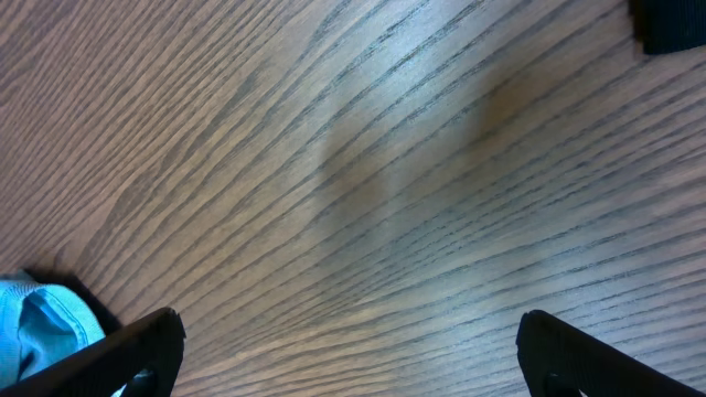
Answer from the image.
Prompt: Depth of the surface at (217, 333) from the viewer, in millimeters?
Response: 224 mm

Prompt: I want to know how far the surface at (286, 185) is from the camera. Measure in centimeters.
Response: 17.3 cm

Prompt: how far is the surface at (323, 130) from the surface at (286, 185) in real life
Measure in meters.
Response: 0.034 m

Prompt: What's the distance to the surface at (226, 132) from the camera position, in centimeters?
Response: 17.3 cm

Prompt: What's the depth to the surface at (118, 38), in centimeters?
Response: 17.2 cm

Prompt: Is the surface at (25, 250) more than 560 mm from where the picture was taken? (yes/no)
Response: no

